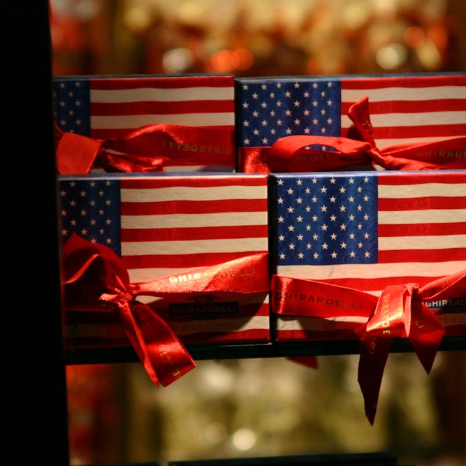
The direct distance between the red satin ribbon located at (393, 313) and the ribbon tail located at (372, 372) works out to 5.0 cm.
